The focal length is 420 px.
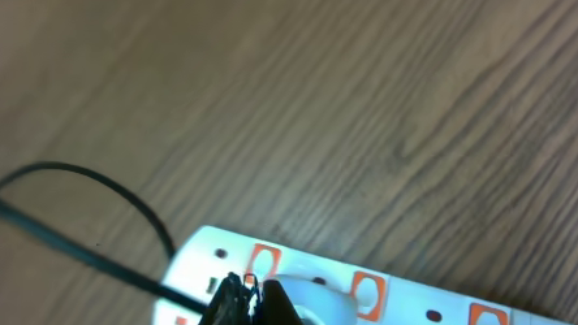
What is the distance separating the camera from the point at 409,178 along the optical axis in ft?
0.81

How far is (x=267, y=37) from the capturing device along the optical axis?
0.948 feet

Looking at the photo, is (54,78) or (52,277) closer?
(52,277)

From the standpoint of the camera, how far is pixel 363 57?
271 millimetres

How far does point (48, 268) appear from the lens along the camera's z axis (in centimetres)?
27.6

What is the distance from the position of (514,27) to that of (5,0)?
0.40 meters

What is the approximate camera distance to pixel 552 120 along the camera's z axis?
0.24m

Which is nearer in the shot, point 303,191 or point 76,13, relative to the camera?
point 303,191

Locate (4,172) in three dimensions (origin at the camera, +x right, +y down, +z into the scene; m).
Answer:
(-0.215, 0.008, 0.304)

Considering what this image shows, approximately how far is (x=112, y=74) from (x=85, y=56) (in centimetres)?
3.3

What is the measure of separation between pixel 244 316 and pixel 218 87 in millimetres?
229

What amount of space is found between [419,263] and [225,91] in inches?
6.31

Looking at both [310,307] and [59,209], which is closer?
[310,307]

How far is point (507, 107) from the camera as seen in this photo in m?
0.25

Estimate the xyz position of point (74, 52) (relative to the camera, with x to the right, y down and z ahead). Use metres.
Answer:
(-0.170, -0.087, 0.320)

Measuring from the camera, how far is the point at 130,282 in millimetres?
262

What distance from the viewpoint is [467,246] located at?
0.758 ft

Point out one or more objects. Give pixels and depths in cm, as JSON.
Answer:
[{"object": "socket", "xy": [418, 323], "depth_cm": 20.2}, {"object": "white adapter", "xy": [311, 312], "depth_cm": 17.9}]
